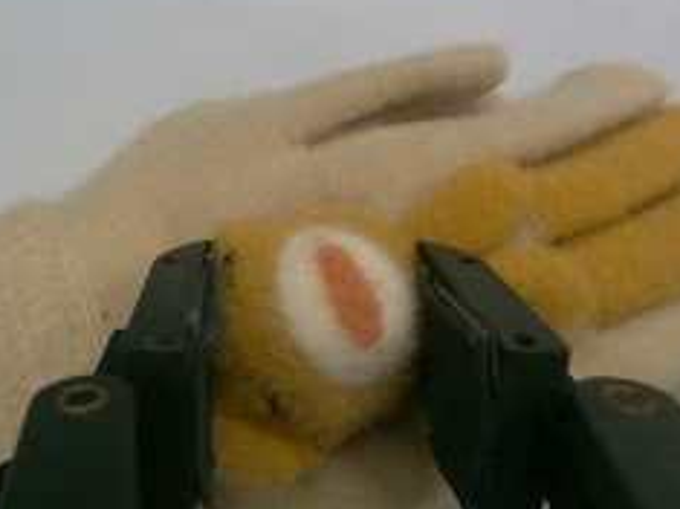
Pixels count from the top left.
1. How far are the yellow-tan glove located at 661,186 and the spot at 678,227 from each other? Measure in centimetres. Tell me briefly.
Going straight from the yellow-tan glove located at 661,186 to the spot at 678,227 covers 1.3 cm.
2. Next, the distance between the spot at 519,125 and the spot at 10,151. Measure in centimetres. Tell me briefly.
The distance of the spot at 519,125 from the spot at 10,151 is about 13.6 cm.
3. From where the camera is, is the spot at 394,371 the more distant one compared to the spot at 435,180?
No.
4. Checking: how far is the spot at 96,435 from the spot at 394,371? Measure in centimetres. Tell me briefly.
The Euclidean distance from the spot at 96,435 to the spot at 394,371 measures 4.6 cm.
